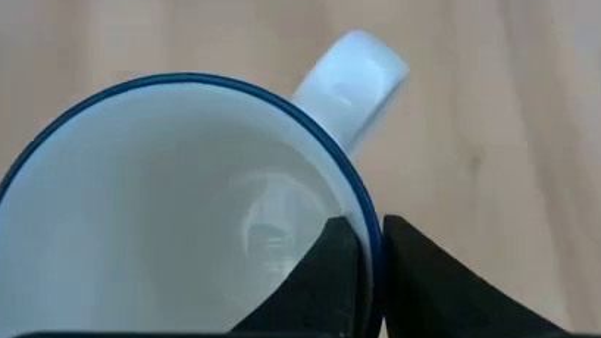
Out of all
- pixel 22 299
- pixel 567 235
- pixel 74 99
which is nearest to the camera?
pixel 22 299

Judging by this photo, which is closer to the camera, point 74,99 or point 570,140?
point 570,140

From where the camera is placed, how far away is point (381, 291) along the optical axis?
0.090 m

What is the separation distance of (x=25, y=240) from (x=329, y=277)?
0.077 m

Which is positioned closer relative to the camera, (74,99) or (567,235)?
(567,235)

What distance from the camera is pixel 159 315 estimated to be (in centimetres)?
13.0

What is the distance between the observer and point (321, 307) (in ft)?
0.214

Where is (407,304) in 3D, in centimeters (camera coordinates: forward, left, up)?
(7.7, -1.7, -2.2)

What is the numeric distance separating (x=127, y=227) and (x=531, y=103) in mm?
210

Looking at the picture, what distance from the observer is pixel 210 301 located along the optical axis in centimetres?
13.5

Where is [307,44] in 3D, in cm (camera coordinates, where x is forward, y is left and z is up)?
(26.3, -0.4, 6.9)

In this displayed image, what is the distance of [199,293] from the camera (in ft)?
0.443

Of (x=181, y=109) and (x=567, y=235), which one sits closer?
(x=181, y=109)

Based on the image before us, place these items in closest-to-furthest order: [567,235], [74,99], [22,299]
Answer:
[22,299] → [567,235] → [74,99]

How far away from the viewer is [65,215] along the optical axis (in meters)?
0.117

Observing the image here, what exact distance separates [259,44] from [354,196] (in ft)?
0.630

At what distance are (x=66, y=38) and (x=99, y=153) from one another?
198mm

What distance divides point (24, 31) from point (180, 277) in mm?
226

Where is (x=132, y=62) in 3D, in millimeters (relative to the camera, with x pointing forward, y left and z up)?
(272, 95, 61)

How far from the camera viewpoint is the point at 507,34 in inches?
9.93

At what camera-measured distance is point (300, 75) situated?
0.260 m

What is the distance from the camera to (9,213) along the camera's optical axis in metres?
0.108

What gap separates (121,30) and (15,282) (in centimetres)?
20.2
